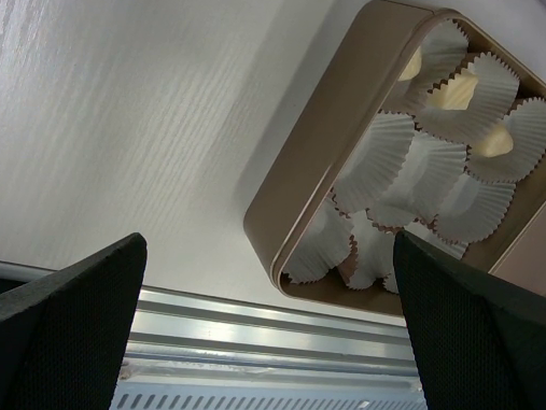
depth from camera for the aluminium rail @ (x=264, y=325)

35.8 cm

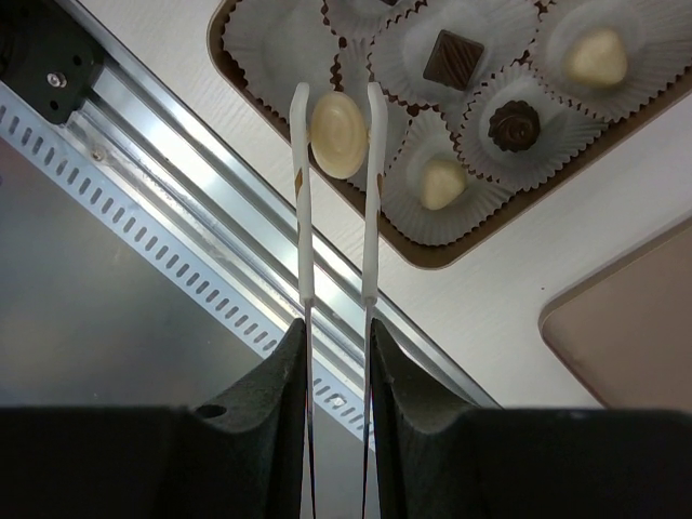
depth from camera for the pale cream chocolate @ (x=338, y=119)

18.6 cm

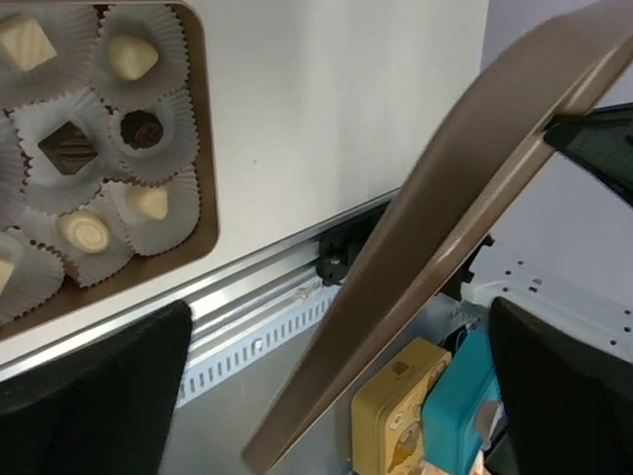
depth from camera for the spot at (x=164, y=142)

39.1 cm

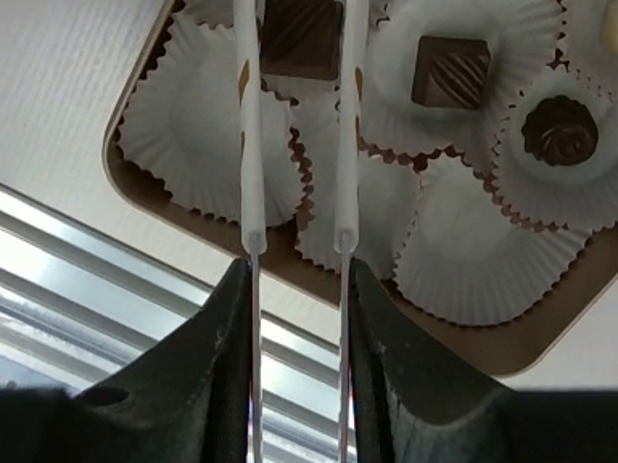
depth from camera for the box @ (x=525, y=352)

25.4 cm

